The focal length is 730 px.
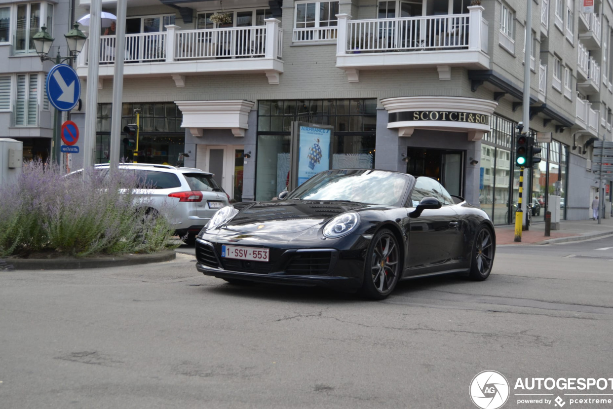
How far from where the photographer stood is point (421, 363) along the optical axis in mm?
4581

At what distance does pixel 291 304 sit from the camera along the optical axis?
6641 millimetres

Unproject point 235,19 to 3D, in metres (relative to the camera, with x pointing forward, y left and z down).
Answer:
(24.88, 2.42, -6.32)

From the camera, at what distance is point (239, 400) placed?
370 cm

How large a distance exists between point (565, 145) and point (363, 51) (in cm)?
2011

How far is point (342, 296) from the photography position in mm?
7226

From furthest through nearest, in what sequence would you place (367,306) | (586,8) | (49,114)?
(586,8), (49,114), (367,306)

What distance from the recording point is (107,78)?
26.3m

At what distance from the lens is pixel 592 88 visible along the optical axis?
41.7 m

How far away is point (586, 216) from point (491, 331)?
43.7 meters

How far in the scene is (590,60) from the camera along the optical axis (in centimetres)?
4098

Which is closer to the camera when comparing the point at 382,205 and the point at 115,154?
the point at 382,205

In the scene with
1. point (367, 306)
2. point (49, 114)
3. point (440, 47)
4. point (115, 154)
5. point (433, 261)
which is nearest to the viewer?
point (367, 306)

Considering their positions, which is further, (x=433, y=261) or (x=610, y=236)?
(x=610, y=236)

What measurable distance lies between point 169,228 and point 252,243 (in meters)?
4.53

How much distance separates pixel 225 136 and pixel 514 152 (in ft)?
36.9

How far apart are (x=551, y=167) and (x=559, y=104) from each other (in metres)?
3.61

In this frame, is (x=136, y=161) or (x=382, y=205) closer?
(x=382, y=205)

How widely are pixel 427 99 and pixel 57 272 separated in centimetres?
1512

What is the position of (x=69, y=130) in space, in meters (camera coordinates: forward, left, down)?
(14.98, 4.87, -1.52)

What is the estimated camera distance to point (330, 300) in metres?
6.96

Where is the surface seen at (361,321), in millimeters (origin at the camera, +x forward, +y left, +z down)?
(5898, -446, 951)

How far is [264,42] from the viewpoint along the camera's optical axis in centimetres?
2359
